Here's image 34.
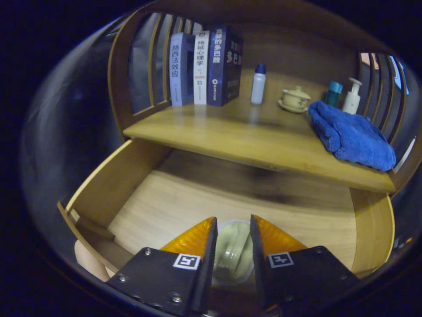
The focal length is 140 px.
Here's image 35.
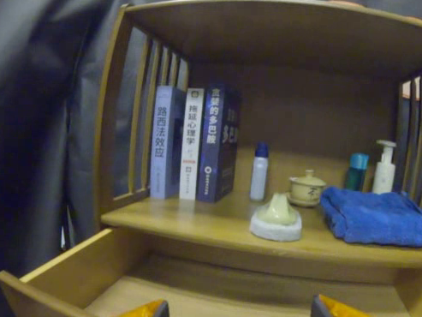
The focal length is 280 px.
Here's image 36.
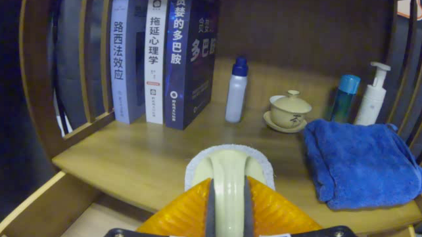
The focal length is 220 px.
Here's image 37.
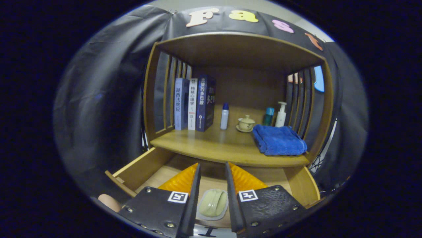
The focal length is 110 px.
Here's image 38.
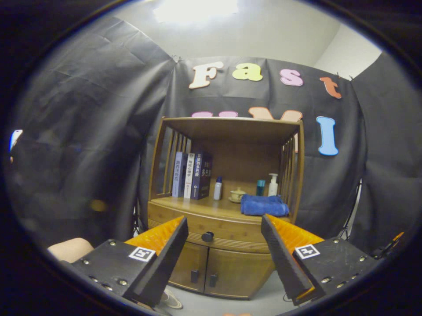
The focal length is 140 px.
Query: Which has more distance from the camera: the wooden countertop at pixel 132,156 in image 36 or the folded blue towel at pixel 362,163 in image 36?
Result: The wooden countertop
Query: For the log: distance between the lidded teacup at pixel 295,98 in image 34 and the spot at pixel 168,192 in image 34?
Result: Approx. 38.0 centimeters
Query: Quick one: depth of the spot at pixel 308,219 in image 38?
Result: Approx. 65.5 centimeters
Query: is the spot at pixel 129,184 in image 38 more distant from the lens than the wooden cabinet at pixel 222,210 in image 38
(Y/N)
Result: Y
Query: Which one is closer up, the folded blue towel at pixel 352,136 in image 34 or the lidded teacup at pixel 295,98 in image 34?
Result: The folded blue towel
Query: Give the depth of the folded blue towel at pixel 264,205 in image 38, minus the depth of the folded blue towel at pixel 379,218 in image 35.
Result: 11.8 centimeters
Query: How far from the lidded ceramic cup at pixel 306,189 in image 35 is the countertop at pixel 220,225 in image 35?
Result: Approx. 22.7 centimeters
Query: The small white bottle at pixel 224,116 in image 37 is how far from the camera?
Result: Approx. 49.2 centimeters
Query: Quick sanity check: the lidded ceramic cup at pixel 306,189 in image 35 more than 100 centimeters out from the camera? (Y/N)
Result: N
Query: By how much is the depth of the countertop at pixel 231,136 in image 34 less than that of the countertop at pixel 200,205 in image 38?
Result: 36.0 centimeters
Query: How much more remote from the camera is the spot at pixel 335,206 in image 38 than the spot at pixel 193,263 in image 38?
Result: Approx. 19.5 centimeters
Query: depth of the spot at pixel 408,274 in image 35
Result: Approx. 35.0 centimeters
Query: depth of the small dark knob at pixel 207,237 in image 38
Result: Approx. 39.6 centimeters
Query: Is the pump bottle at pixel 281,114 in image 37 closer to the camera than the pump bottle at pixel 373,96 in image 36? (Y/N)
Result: N
